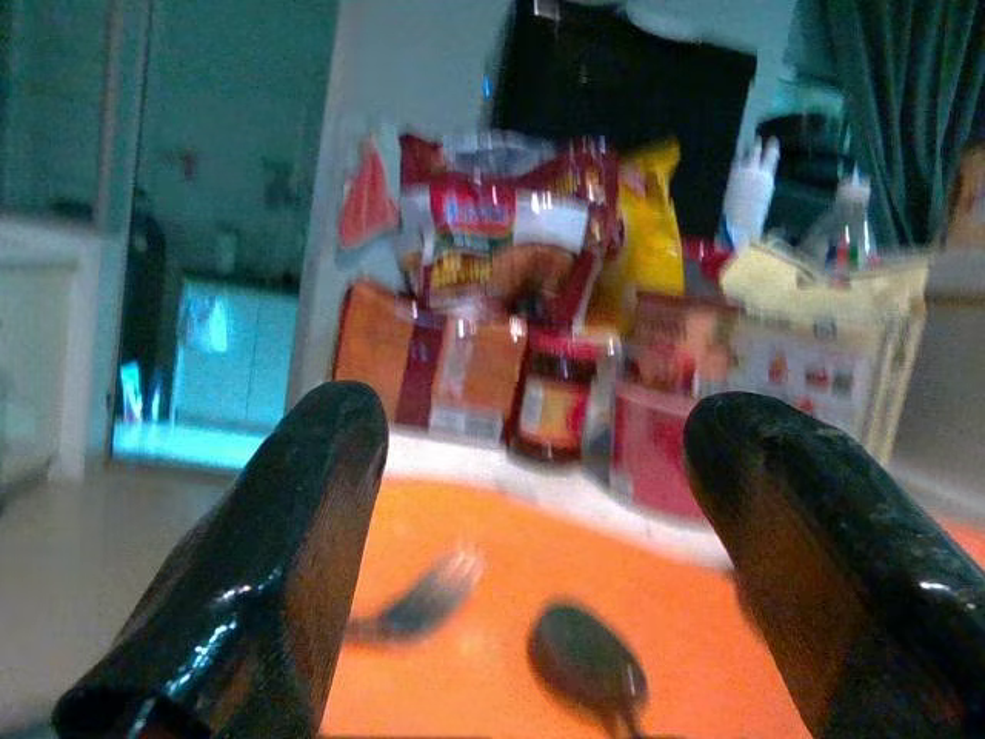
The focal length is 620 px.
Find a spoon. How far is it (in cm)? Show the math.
Location: (582, 661)
Opposite edges: (536, 625), (644, 702)
Size in pixels = √((644 − 536)² + (702 − 625)²) = 133 px
Actual size ≈ 5.0 cm
Depth = focal length × actual size / size in pixels = 620 × 5.0 / 133 = 23.3 cm
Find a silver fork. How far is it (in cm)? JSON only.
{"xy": [450, 581], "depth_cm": 27.5}
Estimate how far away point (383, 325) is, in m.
0.555
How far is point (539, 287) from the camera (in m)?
0.564
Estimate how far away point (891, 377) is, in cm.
49.1
